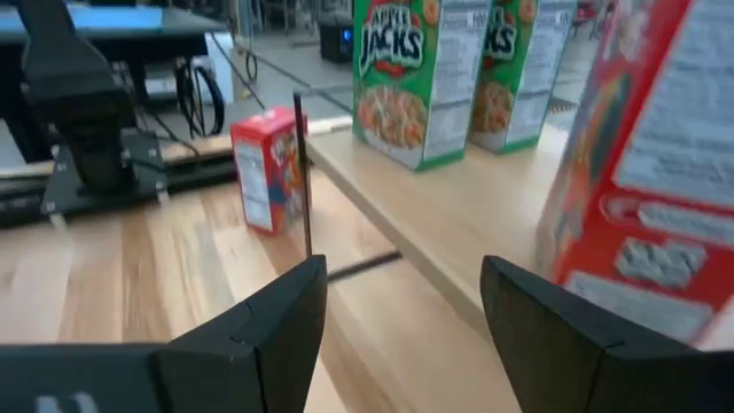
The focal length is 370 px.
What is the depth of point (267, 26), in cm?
514.4
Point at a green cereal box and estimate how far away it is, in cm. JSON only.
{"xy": [419, 36], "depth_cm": 19.4}
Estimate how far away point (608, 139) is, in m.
0.10
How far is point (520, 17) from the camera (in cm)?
21.4
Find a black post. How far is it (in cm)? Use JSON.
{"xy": [306, 200], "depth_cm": 30.0}
